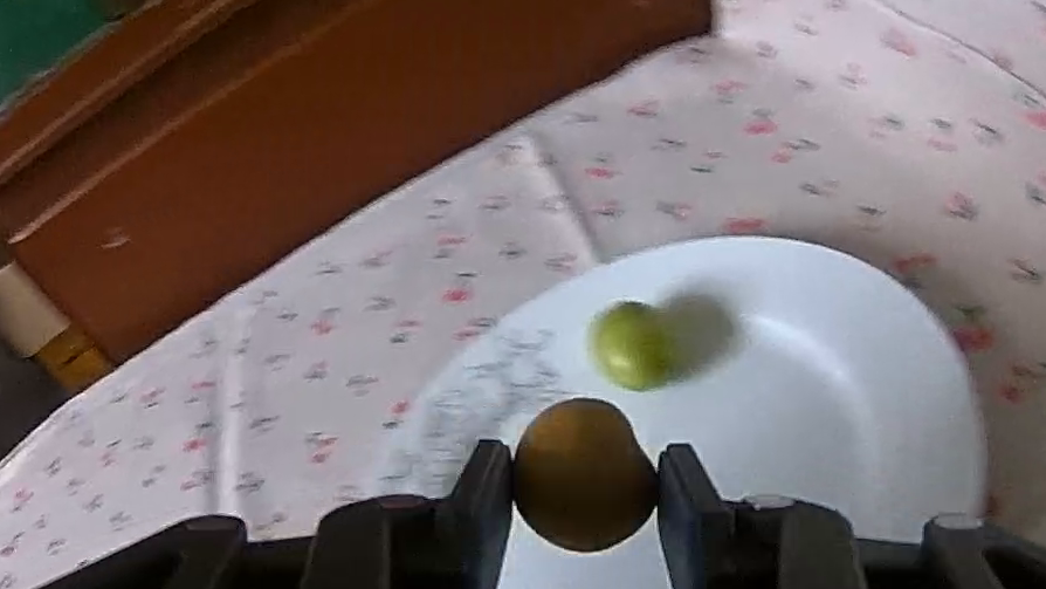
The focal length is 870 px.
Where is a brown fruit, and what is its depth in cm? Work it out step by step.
Location: (582, 472)
Edge pixels: (544, 412), (615, 544)
Size in pixels = √((615 − 544)² + (544 − 412)²) = 150 px
Actual size ≈ 2.5 cm
Depth = focal length × actual size ÷ size in pixels = 870 × 2.5 ÷ 150 = 14.5 cm
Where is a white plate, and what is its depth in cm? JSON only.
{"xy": [823, 382], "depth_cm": 26.4}
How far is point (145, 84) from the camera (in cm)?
40.1
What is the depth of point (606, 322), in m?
0.292
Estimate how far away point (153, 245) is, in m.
0.454
